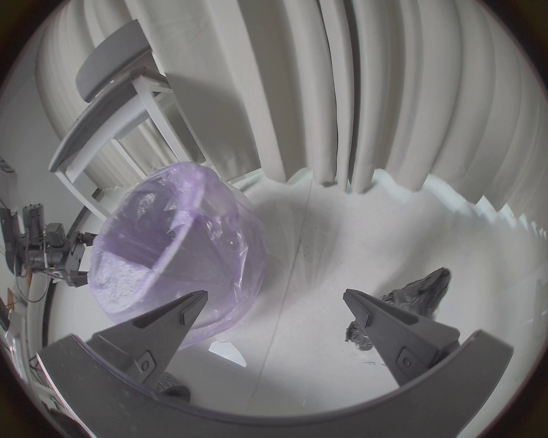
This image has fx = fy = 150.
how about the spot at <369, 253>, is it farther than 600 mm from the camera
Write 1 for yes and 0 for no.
0

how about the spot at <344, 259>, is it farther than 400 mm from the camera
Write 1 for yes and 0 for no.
0

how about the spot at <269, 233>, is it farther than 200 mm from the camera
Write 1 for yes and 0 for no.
1

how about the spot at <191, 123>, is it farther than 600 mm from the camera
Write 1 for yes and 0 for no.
0

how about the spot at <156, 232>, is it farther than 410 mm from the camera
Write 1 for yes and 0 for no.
0

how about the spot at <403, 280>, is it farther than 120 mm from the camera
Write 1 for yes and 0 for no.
1

